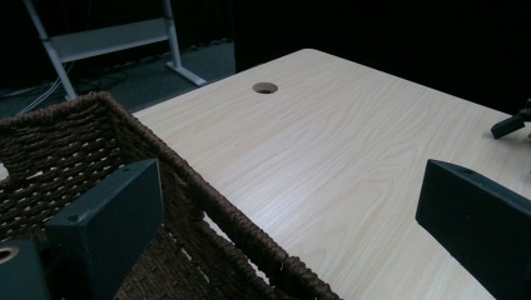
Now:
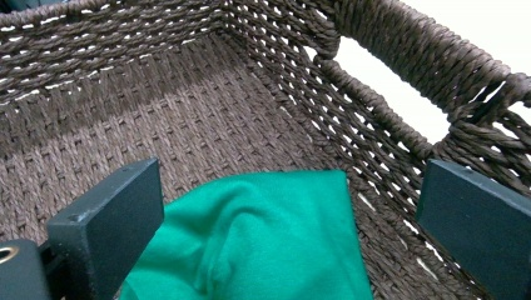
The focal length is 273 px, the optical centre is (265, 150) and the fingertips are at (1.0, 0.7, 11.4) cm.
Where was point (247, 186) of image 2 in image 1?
out of view
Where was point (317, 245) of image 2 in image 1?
out of view
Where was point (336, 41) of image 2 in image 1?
[197, 211]
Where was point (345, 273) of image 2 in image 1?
out of view
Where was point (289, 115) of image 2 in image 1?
[189, 257]
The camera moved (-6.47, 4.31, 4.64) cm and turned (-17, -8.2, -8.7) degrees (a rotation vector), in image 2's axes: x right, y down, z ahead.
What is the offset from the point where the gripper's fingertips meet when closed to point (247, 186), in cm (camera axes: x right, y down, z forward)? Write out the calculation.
Match in image 1: out of view, so can't triangulate
Depth ~ 14.8 cm
Right of the camera = (x - centre x) * depth / focal length = (247 - 265) * 14.8 / 273 = -1.0 cm
Down from the camera = (y - centre y) * depth / focal length = (186 - 150) * 14.8 / 273 = 2.0 cm
Offset = (right, down, depth) - fingertips = (-1.0, 2.0, 14.8) - (1.0, 0.7, 11.4) = (-2.0, 1.3, 3.4) cm
Between the fingers? no
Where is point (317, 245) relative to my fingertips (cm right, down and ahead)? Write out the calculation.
Match in image 1: out of view, so can't triangulate
Depth ~ 12.9 cm
Right of the camera = (x - centre x) * depth / focal length = (317 - 265) * 12.9 / 273 = 2.5 cm
Down from the camera = (y - centre y) * depth / focal length = (245 - 150) * 12.9 / 273 = 4.5 cm
Offset = (right, down, depth) - fingertips = (2.5, 4.5, 12.9) - (1.0, 0.7, 11.4) = (1.5, 3.8, 1.5) cm
Between the fingers? no
